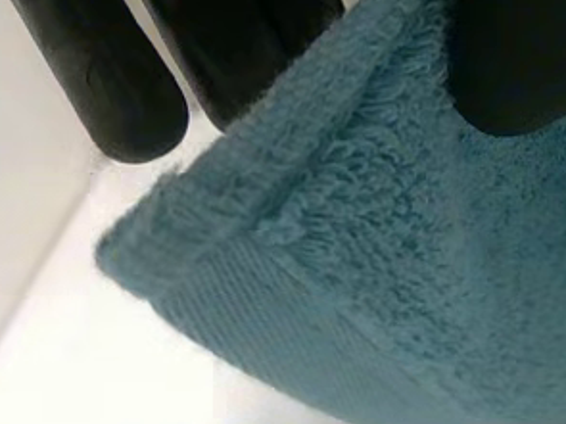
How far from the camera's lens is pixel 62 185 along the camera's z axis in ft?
2.106

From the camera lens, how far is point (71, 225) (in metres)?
0.614

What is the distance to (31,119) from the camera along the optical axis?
0.636 m

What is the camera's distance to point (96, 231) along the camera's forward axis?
0.576 m

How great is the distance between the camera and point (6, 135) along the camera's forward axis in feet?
1.932

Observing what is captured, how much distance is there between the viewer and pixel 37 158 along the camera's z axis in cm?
62.2

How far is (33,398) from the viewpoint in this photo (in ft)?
1.285

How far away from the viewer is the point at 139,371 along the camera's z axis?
369 millimetres

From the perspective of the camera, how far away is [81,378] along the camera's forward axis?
0.387 m
